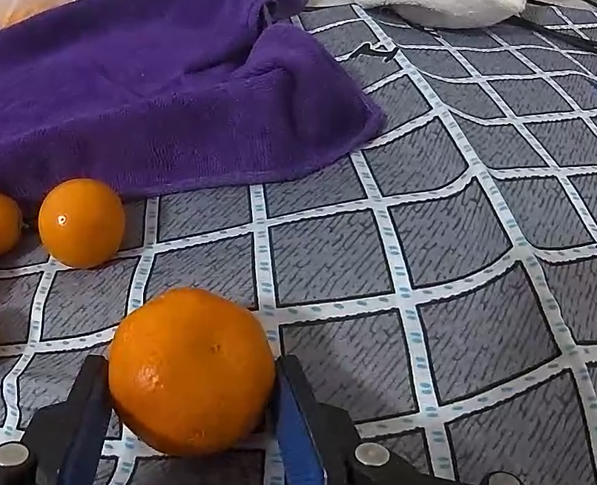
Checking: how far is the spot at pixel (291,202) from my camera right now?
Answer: about 6.7 inches
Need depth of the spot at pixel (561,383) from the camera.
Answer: about 4.1 inches
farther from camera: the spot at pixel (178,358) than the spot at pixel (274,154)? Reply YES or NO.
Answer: NO
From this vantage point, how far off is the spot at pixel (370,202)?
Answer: about 6.5 inches
